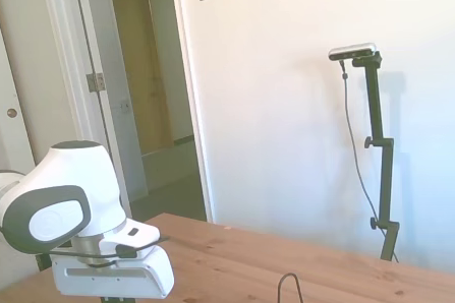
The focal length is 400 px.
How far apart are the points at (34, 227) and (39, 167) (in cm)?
8.8
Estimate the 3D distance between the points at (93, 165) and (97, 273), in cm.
18.6
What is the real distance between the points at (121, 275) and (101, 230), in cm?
8.7
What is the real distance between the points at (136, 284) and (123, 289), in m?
0.03
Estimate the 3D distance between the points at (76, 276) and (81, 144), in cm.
22.5
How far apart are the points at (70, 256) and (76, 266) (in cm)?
2.0
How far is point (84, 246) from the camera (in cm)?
58.4
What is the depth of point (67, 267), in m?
0.64
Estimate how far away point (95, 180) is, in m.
0.56
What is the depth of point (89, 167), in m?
0.56
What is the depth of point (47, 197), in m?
0.50
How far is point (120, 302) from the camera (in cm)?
64.6
